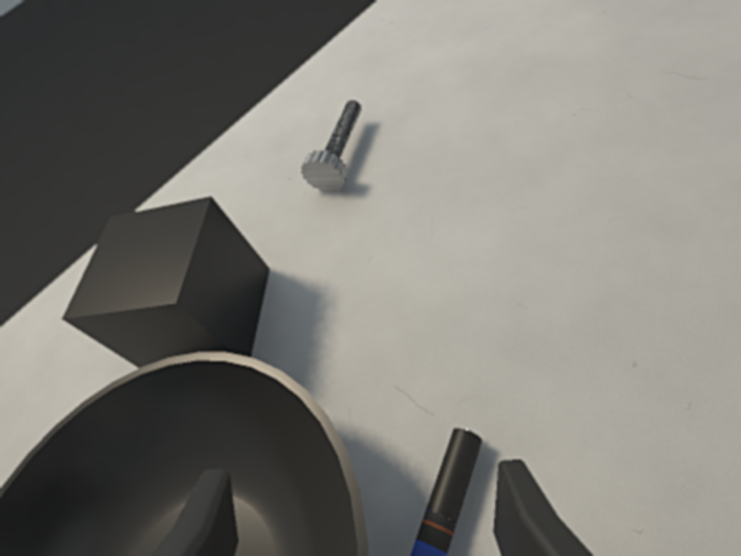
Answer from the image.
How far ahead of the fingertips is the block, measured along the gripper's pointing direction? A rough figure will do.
0.08 m.
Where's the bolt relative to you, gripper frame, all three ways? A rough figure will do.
Left 0.02 m, then up 0.07 m, then forward 0.16 m.
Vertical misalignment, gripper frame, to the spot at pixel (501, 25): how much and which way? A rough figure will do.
Up 0.14 m.
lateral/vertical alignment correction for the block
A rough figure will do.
Left 0.07 m, then up 0.03 m.
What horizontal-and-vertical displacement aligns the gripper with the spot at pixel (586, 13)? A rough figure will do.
Right 0.13 m, then up 0.14 m.
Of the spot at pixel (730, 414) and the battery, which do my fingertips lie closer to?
The battery.
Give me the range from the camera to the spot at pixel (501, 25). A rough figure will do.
0.31 m.
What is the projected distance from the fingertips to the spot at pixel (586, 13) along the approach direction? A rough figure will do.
0.22 m.
